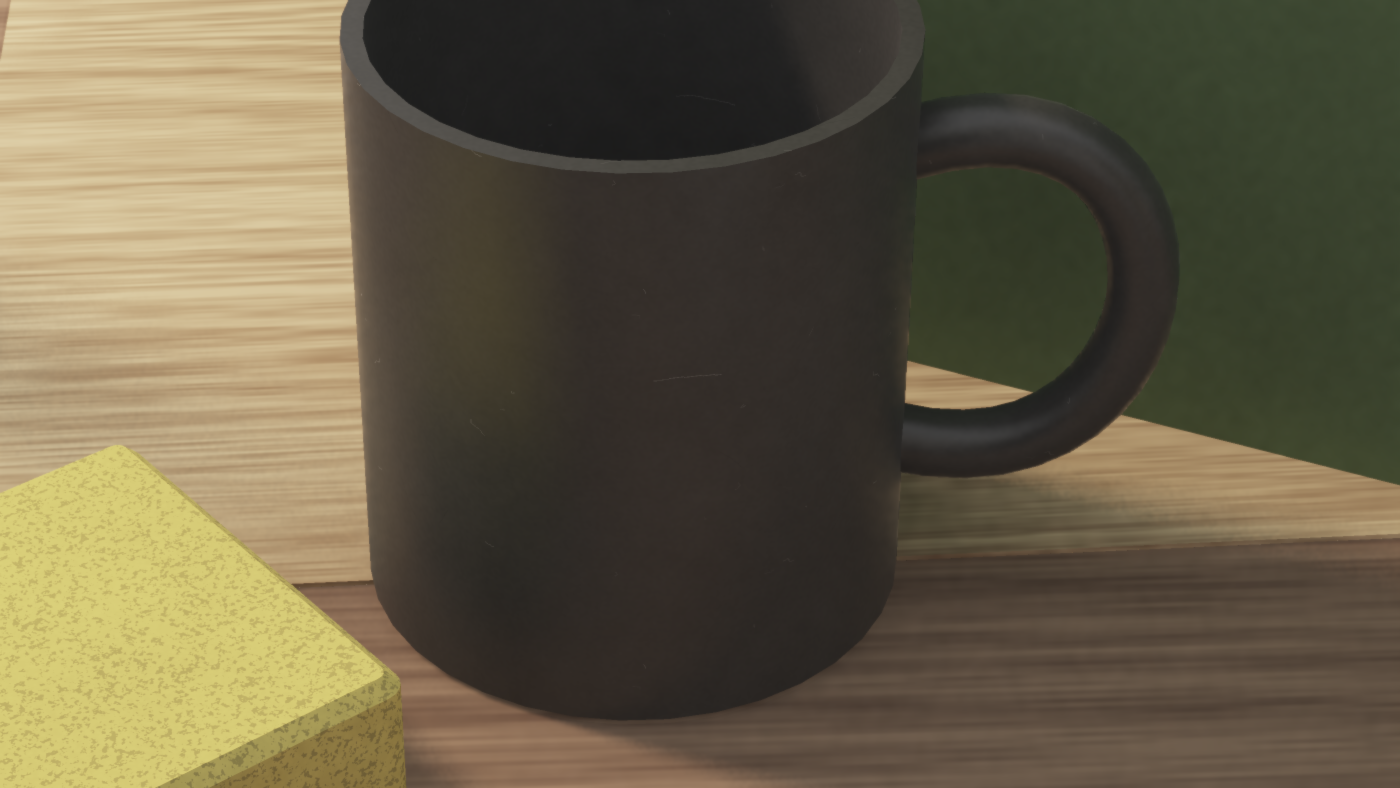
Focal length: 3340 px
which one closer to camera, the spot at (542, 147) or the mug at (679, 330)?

the mug at (679, 330)

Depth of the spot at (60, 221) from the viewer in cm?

56.0 centimeters

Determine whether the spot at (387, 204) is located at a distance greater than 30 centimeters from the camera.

yes

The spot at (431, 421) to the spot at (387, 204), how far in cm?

3.1 centimeters

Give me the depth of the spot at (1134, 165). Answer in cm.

44.4 centimeters

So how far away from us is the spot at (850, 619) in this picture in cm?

46.5 centimeters

